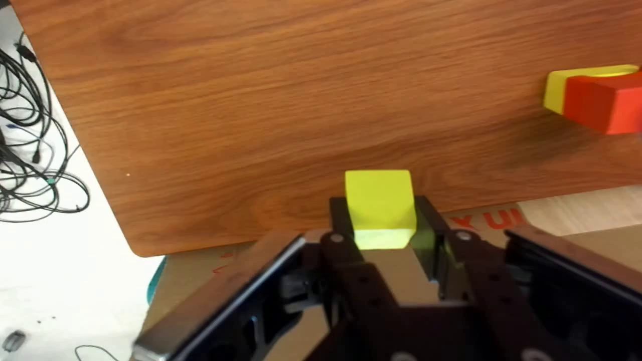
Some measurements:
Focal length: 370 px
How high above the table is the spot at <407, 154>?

It's 0.000 meters up.

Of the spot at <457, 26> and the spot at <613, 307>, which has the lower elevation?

The spot at <457, 26> is lower.

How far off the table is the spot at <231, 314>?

It's 0.257 meters up.

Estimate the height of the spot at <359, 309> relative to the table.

It's 0.261 meters up.

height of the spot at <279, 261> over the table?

Its height is 0.234 meters.

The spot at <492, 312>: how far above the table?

Its height is 0.261 meters.

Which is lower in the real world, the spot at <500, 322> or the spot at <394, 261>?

The spot at <394, 261> is lower.

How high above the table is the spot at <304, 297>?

Its height is 0.231 meters.

